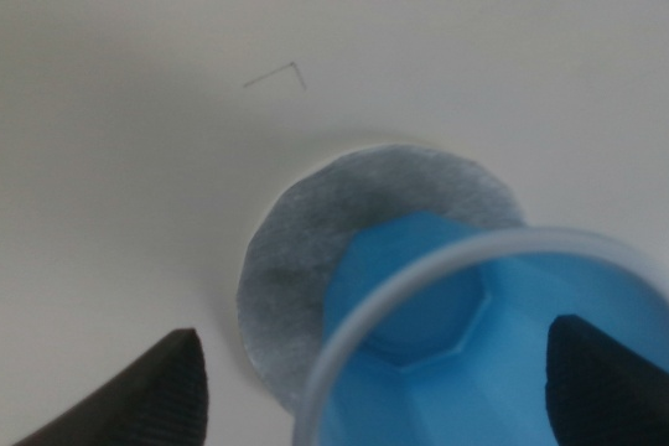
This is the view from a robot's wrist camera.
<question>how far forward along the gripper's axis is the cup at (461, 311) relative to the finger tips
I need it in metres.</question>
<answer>About 0.06 m</answer>
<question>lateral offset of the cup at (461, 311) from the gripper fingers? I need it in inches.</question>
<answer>1 in right</answer>
